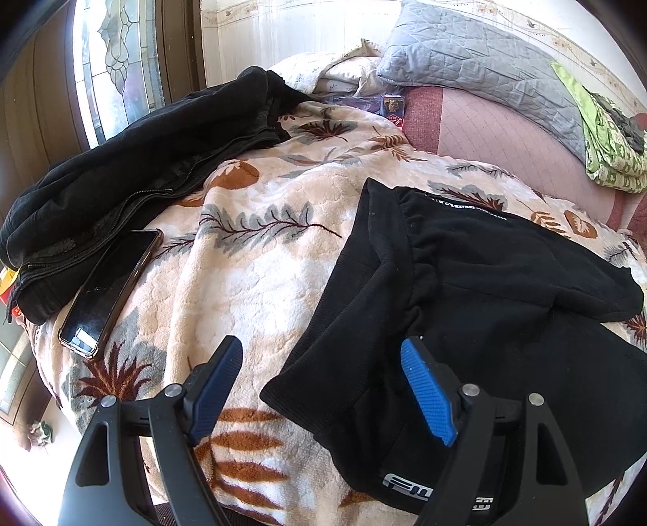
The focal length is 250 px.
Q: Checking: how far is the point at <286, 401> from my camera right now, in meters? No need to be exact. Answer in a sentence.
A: Relative to the camera, the point at <286, 401> sits at a depth of 0.11 m.
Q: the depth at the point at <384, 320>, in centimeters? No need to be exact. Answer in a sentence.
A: From the lens, the point at <384, 320> is about 15 cm away.
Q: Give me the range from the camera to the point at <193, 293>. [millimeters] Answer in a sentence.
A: The estimated depth of the point at <193, 293> from the camera is 166 mm.
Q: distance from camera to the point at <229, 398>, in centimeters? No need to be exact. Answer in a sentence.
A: The camera is separated from the point at <229, 398> by 13 cm.
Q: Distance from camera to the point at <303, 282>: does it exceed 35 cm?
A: no
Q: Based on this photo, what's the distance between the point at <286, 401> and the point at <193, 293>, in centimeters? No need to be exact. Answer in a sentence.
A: The straight-line distance between the point at <286, 401> and the point at <193, 293> is 11 cm.
